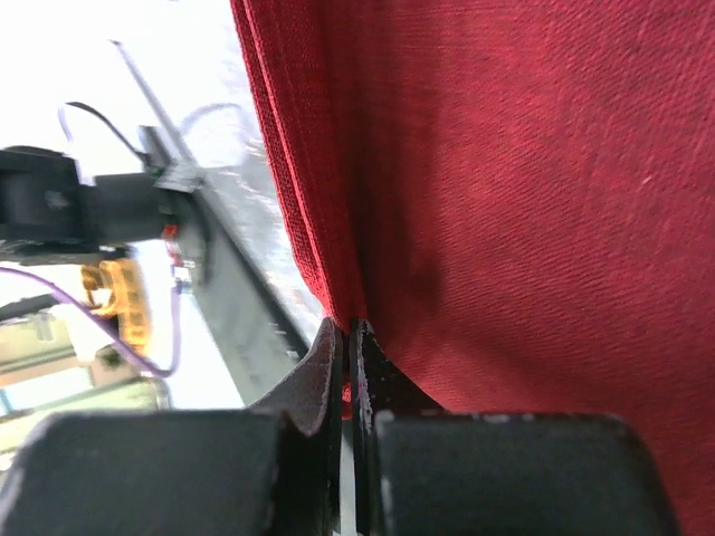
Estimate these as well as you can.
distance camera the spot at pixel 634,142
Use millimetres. 88 millimetres
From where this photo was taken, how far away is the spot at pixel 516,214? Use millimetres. 114 millimetres
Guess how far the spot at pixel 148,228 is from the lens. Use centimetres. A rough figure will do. 38 centimetres
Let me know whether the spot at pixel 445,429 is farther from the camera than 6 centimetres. nope
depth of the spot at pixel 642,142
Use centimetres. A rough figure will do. 9 centimetres
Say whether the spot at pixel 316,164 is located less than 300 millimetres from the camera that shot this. yep
